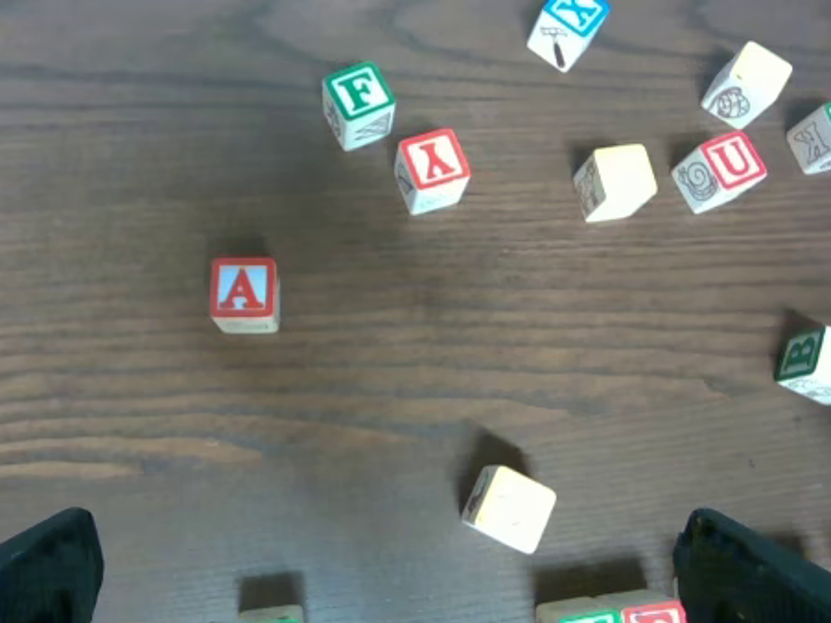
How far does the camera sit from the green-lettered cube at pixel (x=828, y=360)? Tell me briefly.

303 millimeters.

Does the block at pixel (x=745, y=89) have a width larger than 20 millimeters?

Yep.

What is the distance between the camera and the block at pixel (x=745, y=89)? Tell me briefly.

That's 342 millimeters.

